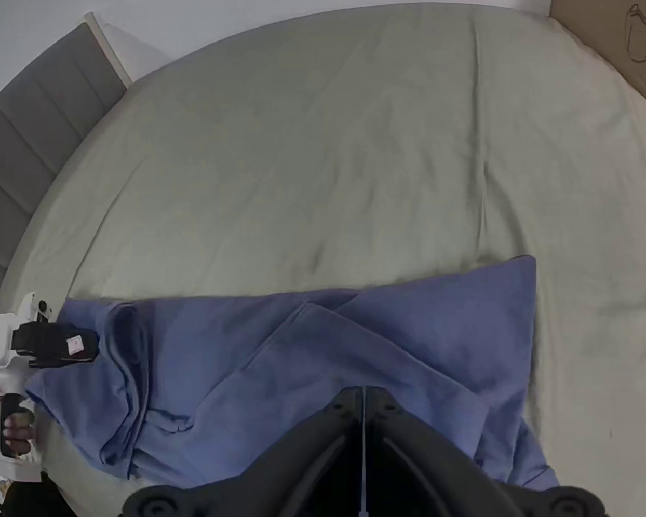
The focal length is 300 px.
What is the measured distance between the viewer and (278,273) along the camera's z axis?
0.790 feet

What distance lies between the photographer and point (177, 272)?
273mm

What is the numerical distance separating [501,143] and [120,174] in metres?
0.572

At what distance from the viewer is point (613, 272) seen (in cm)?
16.2

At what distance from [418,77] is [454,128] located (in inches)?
5.36

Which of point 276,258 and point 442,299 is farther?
point 276,258

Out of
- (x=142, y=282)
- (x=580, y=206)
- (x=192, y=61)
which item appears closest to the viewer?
(x=580, y=206)

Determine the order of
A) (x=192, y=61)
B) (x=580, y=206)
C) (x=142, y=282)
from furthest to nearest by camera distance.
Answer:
(x=192, y=61)
(x=142, y=282)
(x=580, y=206)

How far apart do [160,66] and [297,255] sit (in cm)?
113.4

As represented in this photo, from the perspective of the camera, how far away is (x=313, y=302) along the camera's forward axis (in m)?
0.210

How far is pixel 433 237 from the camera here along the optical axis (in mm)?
221

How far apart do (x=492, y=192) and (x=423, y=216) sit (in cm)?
7.0

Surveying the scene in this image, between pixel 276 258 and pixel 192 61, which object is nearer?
pixel 276 258

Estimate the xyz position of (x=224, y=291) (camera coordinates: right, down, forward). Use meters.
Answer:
(-0.086, 0.028, 0.246)

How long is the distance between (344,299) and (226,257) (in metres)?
0.122

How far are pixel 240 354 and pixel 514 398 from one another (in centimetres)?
19.3

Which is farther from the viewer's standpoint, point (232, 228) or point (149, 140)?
point (149, 140)

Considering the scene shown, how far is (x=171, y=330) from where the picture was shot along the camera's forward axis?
0.771ft

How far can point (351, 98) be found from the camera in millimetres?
352

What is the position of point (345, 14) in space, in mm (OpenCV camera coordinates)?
(35, -658, 621)

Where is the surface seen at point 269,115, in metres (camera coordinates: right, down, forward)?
(-0.079, -0.197, 0.378)

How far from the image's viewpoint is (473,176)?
0.792 feet

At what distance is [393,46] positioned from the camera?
0.429 metres
